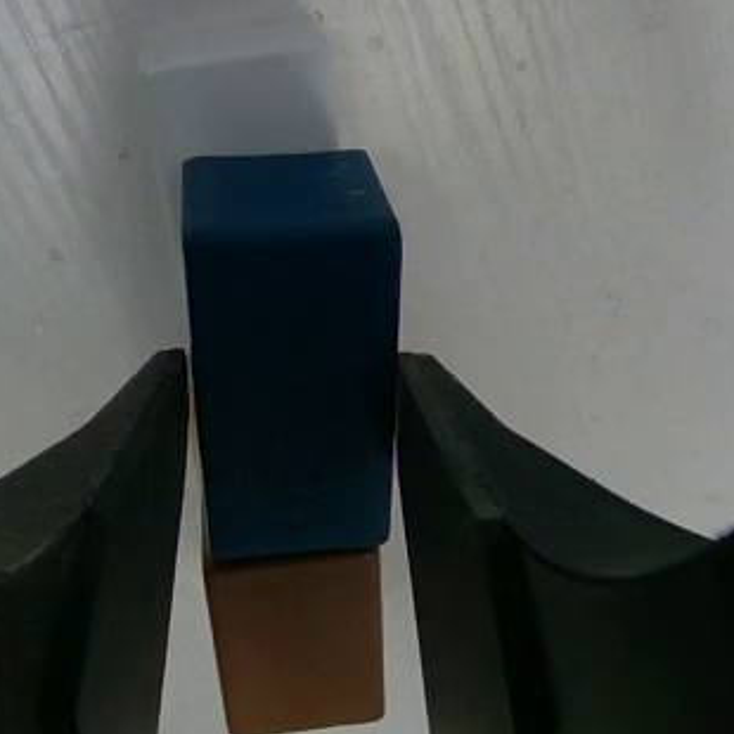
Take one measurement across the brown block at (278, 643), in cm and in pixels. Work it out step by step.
Physical span ≈ 2.8 cm
Opposite edges: (216, 646), (382, 640)
Apparent span = √((382 - 216)² + (646 - 640)²) = 166 px
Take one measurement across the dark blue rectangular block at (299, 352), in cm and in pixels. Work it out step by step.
Physical span ≈ 2.9 cm
Opposite edges: (193, 359), (396, 346)
Apparent span = √((396 - 193)² + (359 - 346)²) = 203 px
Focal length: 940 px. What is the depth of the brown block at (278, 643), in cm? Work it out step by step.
Depth = focal length × physical span / apparent span = 940 × 2.8 / 166 = 15.9 cm
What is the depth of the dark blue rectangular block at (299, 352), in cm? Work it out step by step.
Depth = focal length × physical span / apparent span = 940 × 2.9 / 203 = 13.4 cm
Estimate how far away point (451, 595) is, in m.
0.092
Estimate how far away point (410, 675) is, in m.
0.232
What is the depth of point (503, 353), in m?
0.188
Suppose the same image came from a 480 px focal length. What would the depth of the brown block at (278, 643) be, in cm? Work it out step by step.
Depth = focal length × physical span / apparent span = 480 × 2.8 / 166 = 8.1 cm
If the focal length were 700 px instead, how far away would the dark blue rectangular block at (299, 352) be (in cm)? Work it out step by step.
Depth = focal length × physical span / apparent span = 700 × 2.9 / 203 = 10.0 cm
